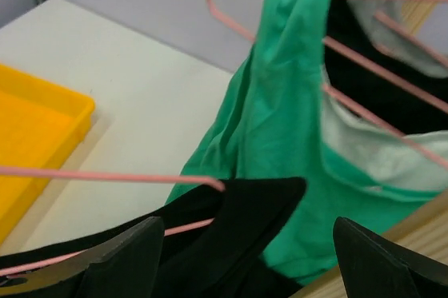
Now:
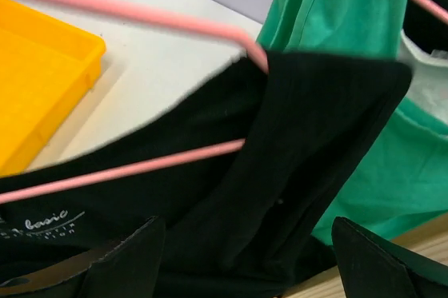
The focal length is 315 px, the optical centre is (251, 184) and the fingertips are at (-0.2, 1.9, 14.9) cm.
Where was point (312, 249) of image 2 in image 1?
[271, 281]
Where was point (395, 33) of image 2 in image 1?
[318, 115]
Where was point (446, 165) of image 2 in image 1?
[374, 209]
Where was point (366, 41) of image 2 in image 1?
[297, 120]
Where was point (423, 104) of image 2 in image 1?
[358, 157]
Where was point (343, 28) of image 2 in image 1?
[280, 110]
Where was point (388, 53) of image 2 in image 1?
[315, 129]
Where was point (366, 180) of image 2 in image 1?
[316, 221]
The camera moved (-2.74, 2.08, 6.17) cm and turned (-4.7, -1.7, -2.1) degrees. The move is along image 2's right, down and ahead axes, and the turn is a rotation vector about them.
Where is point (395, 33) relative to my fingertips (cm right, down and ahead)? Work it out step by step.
Match in image 1: (318, 115)
Lens distortion: small
Without the rotation = (318, 115) rotated by (4.7, 1.7, 2.1) degrees = (332, 90)
Shift in x = 332 - 395 = -63 px
Pixels from centre = 332 - 251 = 81 px
Depth = (focal length · move right - pixels from centre · move ahead) / shift = (315 · (-2.74) - 81 · 6.17) / (-63) = (-863.1 - 499.77) / (-63) = -1362.87 / (-63) = 21.6 cm
Right of the camera ≈ 10.1 cm
Down from the camera ≈ -10.5 cm
Offset = (right, down, depth) - fingertips = (10.1, -10.5, 21.6) - (-0.2, 1.9, 14.9) = (10.3, -12.4, 6.7) cm
Between the fingers? no
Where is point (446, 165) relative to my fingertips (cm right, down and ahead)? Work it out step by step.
Match in image 1: (374, 209)
Lens distortion: small
Without the rotation = (374, 209) rotated by (4.7, 1.7, 2.1) degrees = (384, 188)
Shift in x = 384 - 446 = -62 px
Pixels from centre = 384 - 251 = 133 px
Depth = (focal length · move right - pixels from centre · move ahead) / shift = (315 · (-2.74) - 133 · 6.17) / (-62) = (-863.1 - 820.61) / (-62) = -1683.71 / (-62) = 27.2 cm
Right of the camera ≈ 17.1 cm
Down from the camera ≈ -1.7 cm
Offset = (right, down, depth) - fingertips = (17.1, -1.7, 27.2) - (-0.2, 1.9, 14.9) = (17.3, -3.6, 12.3) cm
Between the fingers? no
